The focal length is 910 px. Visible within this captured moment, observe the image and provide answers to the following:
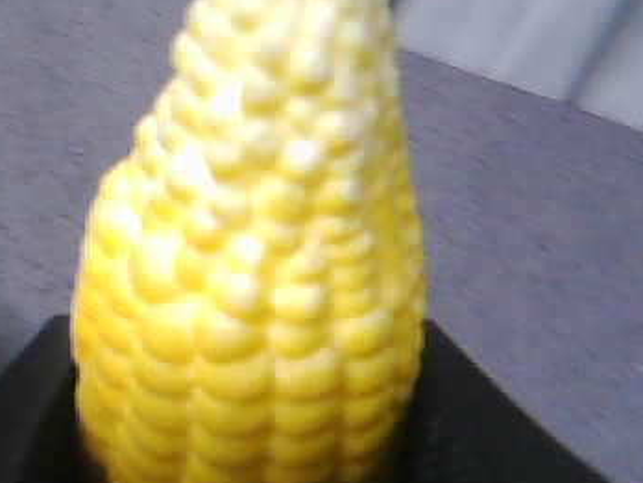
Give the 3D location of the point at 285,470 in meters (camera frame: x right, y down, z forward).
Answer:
(-0.004, 0.023, 0.095)

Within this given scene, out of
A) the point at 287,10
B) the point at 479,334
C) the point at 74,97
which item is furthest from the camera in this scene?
the point at 74,97

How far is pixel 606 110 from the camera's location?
0.57m

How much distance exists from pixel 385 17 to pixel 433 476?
0.05 m

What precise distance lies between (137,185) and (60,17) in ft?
1.62

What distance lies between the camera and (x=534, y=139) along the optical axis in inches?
21.90

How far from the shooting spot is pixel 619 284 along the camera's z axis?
508mm

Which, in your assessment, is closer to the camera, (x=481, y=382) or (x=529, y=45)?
(x=481, y=382)

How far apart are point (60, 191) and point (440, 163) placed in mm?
216

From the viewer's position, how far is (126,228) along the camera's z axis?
9.0cm

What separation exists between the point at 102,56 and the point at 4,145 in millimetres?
91

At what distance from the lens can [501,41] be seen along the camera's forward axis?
551 mm

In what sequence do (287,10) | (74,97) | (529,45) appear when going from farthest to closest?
(529,45) → (74,97) → (287,10)

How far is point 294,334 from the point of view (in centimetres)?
8.9

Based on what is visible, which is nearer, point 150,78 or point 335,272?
point 335,272

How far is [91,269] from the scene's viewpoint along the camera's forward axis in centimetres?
9.4

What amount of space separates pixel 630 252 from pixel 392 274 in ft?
1.50

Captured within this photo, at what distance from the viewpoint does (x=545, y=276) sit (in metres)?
0.50

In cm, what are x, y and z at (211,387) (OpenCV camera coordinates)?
(-1.1, 1.4, 8.9)

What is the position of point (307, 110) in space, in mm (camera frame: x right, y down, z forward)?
(-1, -12, 82)

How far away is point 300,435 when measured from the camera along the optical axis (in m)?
0.09

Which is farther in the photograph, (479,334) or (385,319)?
(479,334)

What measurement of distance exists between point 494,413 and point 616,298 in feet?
1.41
